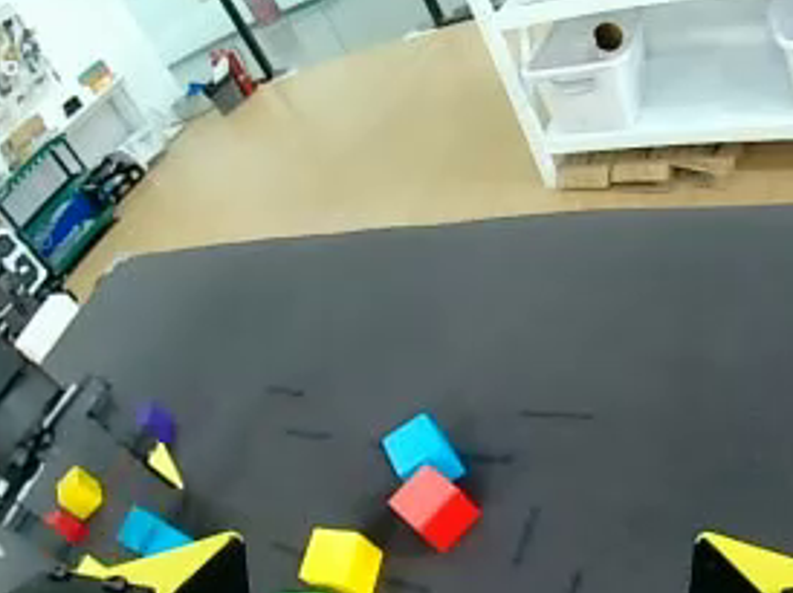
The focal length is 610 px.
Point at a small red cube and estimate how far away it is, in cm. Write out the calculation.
Location: (429, 501)
Endpoints: (408, 480), (461, 533)
Span in pixels = √((461 - 408)² + (533 - 480)²) = 75 px
Actual span ≈ 3.9 cm
Depth = focal length · actual span / span in pixels = 610 · 3.9 / 75 = 31.7 cm
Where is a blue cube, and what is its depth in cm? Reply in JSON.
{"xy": [418, 444], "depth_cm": 33.1}
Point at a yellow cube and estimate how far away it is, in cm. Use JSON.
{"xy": [340, 565], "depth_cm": 29.5}
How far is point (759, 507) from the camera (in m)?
0.26
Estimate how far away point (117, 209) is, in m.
3.67
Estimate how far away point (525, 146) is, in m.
2.03
